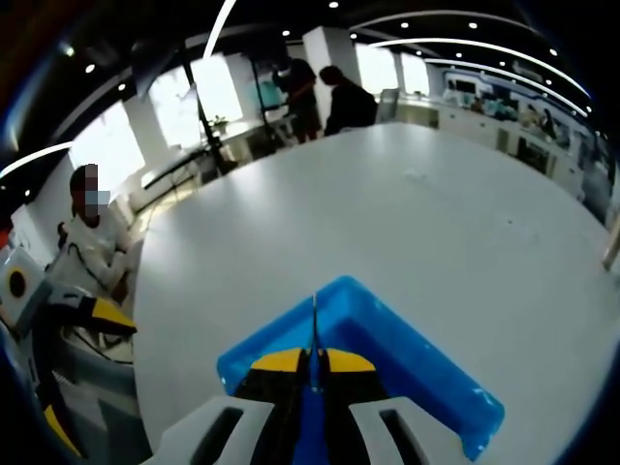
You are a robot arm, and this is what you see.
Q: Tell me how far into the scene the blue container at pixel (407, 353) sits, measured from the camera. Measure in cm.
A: approximately 12.7 cm
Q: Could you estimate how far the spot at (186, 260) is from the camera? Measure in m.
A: approximately 0.312 m
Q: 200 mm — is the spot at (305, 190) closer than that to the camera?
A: no
